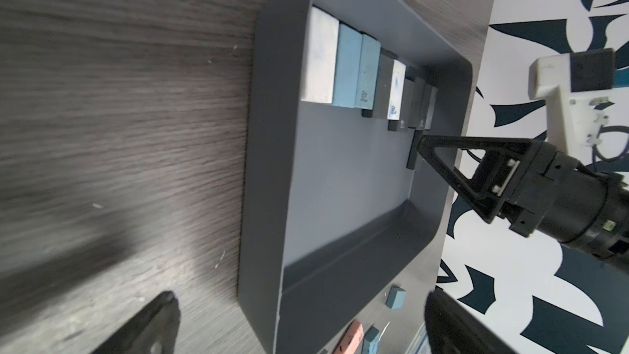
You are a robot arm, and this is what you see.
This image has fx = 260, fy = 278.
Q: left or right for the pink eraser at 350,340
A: right
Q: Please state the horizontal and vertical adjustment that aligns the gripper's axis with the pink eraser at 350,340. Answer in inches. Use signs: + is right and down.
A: (2.2, 7.7)
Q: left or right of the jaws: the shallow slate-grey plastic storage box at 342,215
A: right
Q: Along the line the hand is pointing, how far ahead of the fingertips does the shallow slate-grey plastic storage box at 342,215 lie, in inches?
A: 4.3
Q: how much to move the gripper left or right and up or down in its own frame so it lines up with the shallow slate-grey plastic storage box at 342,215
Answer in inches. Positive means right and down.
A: (1.5, 1.8)
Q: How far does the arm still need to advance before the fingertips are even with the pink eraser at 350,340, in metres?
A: 0.102
